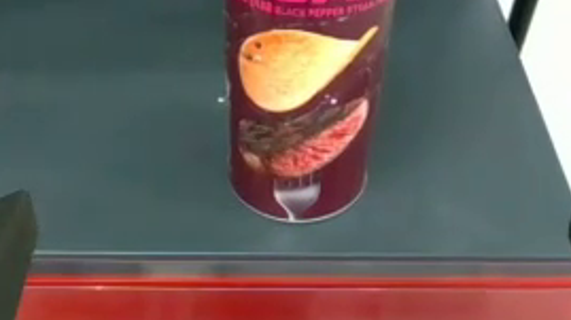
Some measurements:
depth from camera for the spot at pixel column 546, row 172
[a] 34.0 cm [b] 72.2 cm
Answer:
[a] 34.0 cm
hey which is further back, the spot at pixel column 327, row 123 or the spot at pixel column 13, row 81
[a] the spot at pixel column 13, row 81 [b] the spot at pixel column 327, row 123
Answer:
[a] the spot at pixel column 13, row 81
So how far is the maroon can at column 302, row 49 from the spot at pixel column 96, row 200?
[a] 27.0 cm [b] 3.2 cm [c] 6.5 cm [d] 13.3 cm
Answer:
[d] 13.3 cm
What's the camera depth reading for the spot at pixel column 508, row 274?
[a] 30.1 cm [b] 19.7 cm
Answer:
[a] 30.1 cm
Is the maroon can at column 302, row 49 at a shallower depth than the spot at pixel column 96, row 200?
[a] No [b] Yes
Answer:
[b] Yes
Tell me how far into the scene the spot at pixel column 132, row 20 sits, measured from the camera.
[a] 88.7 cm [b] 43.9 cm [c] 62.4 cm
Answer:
[b] 43.9 cm
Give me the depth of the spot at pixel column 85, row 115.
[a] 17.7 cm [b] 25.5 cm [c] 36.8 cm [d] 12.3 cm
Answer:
[c] 36.8 cm
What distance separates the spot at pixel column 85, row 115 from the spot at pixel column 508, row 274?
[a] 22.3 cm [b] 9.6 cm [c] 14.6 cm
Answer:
[a] 22.3 cm
